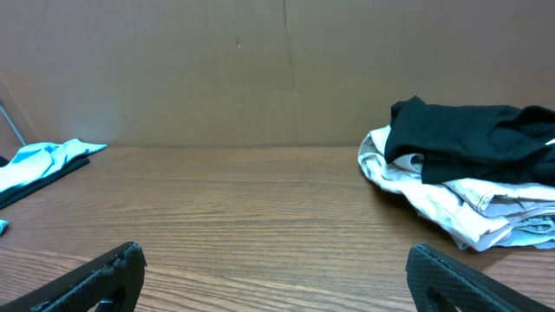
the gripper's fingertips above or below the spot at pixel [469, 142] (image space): below
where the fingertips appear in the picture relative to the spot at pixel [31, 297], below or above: above
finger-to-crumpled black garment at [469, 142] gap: 346 millimetres
